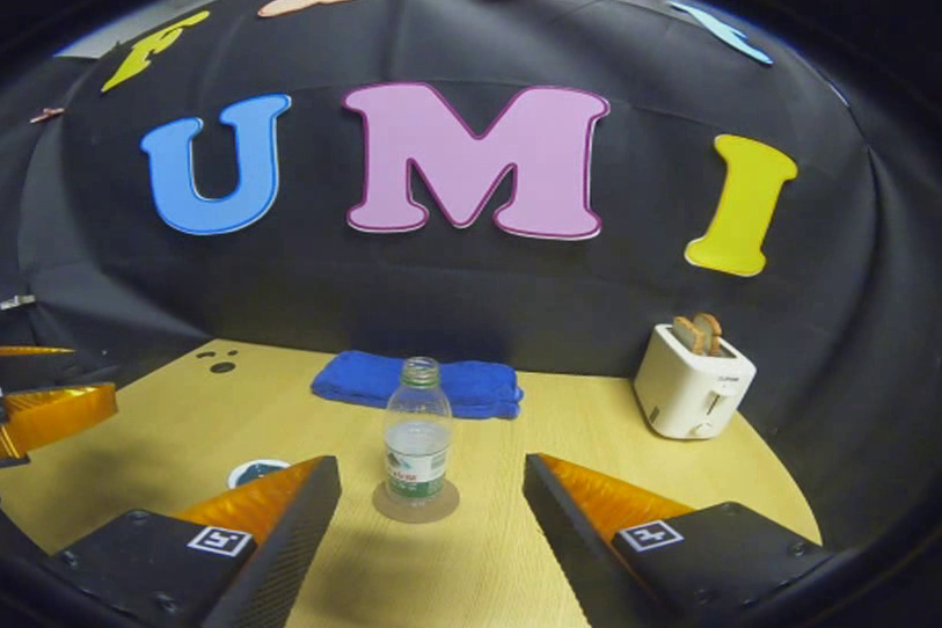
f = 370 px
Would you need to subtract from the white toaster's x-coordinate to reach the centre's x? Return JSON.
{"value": "yes"}

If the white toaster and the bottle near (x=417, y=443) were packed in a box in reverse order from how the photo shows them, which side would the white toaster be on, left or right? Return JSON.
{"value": "left"}

